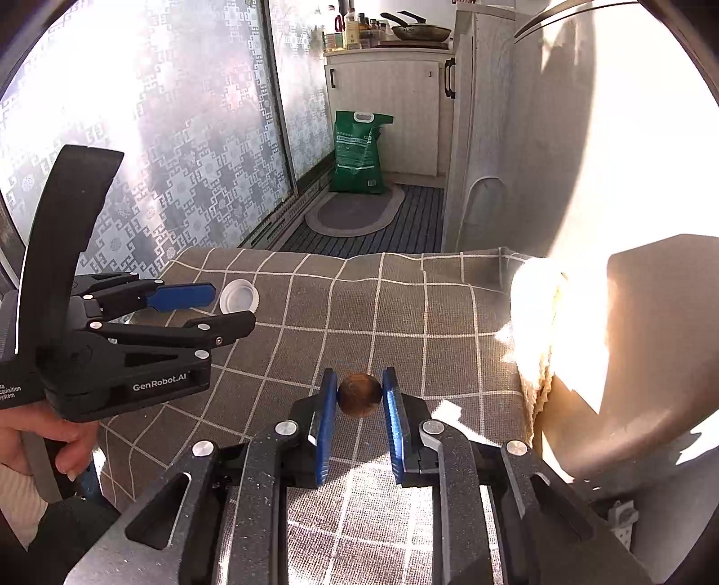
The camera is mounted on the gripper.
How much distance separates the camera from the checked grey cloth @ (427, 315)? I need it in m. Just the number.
0.172
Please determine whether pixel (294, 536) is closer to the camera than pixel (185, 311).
yep
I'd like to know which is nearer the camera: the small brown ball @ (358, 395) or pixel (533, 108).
small brown ball @ (358, 395)
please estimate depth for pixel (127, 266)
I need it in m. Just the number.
0.428
